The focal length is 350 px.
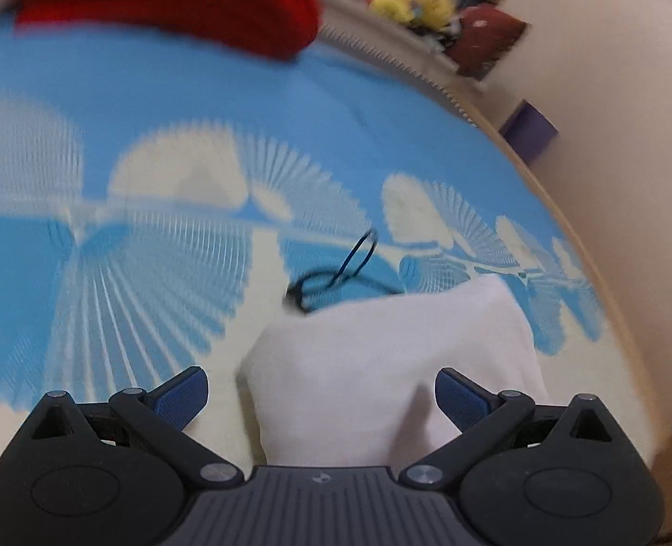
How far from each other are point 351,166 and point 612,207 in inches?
48.74

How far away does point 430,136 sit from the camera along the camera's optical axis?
0.70 m

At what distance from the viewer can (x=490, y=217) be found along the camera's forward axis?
1.888ft

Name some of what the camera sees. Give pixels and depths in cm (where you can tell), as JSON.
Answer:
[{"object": "small white garment", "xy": [390, 371]}, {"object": "blue-and-cream patterned bedspread", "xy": [192, 126], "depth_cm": 33.4}, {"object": "black hair tie", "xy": [338, 272]}]

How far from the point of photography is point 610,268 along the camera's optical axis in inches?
42.00

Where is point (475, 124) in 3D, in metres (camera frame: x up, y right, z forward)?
(0.563, 0.530, 1.171)

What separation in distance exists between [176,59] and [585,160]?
4.735 ft

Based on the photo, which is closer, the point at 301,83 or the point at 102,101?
the point at 102,101

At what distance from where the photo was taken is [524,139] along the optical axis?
3.989 ft

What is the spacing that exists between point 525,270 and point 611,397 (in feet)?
0.95

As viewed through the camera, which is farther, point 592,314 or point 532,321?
point 592,314

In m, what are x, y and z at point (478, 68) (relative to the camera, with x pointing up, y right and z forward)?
(0.864, 0.605, 1.209)

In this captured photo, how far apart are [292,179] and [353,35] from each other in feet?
3.17

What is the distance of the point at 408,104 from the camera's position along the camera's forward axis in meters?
0.80

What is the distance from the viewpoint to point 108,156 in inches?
9.82

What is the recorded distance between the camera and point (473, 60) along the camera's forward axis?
1184mm

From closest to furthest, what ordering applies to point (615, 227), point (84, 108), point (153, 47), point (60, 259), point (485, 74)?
point (60, 259), point (84, 108), point (153, 47), point (615, 227), point (485, 74)

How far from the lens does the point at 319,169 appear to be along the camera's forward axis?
393 mm
